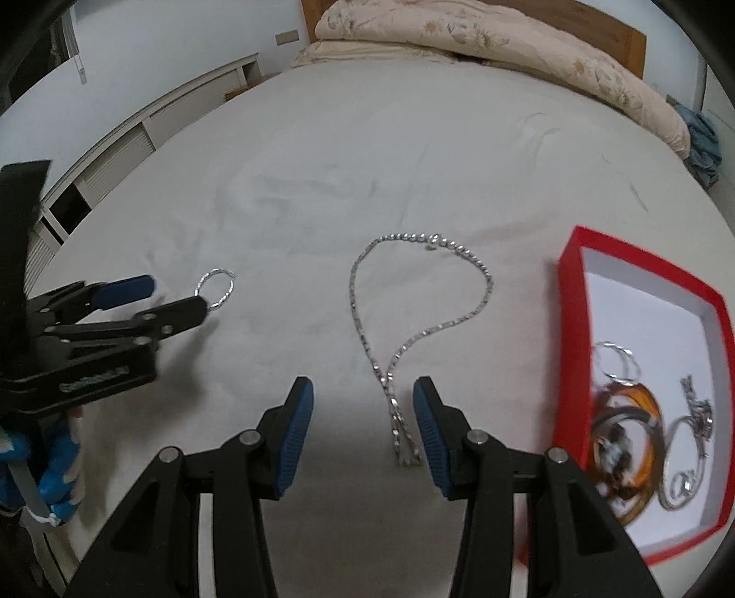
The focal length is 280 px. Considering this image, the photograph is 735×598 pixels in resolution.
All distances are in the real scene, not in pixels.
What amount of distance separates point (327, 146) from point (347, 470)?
0.337m

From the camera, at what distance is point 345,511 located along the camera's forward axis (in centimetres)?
11.2

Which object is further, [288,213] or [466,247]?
[288,213]

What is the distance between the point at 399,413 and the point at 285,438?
0.072 metres

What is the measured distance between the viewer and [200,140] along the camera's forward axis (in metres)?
0.458

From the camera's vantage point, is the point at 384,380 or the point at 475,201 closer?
the point at 384,380

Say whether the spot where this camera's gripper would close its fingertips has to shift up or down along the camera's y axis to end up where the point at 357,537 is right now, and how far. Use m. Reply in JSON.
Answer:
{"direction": "down", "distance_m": 0.074}

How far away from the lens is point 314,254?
0.667 feet

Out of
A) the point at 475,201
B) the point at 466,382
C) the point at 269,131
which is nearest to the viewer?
the point at 466,382

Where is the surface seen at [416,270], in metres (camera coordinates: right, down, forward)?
(0.035, -0.026, 0.184)

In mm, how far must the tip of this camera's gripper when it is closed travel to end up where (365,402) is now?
18

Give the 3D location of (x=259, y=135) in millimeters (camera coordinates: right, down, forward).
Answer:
(-172, -287, 380)

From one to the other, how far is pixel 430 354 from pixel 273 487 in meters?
0.111

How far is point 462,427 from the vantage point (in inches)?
3.26

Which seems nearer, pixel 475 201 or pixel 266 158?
pixel 475 201

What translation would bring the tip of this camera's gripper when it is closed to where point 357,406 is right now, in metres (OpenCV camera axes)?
(-0.005, 0.014, 0.012)

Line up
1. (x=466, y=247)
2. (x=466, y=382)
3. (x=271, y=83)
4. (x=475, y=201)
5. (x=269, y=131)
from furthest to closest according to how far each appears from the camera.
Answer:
(x=271, y=83) > (x=269, y=131) > (x=475, y=201) > (x=466, y=247) > (x=466, y=382)

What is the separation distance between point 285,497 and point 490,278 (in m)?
0.180

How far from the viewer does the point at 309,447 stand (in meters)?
0.131

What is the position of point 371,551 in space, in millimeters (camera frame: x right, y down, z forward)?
(4, 116, 99)

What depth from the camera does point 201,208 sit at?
273 mm

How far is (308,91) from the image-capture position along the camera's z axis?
53.2 cm

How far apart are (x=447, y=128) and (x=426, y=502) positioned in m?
0.404

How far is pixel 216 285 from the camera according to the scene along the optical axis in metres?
0.201

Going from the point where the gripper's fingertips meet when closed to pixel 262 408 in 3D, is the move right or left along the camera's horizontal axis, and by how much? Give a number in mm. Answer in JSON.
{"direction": "left", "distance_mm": 58}

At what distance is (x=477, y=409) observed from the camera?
0.433 feet

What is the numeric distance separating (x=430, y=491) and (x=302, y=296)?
0.140 metres
